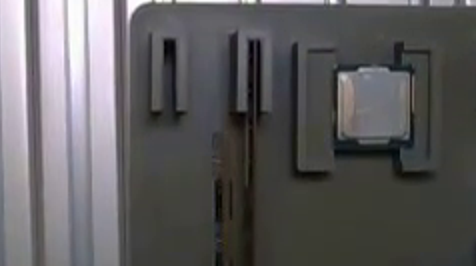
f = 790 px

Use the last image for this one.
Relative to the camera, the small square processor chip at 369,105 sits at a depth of 34.2 cm.
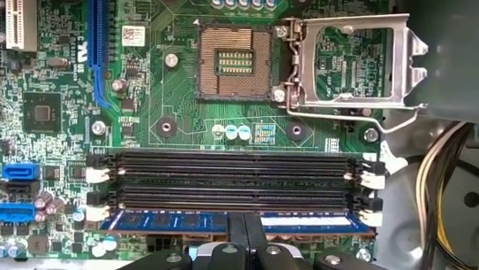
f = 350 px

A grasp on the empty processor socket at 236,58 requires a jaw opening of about 3.9 cm.
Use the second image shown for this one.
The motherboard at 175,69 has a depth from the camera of 19.8 cm.
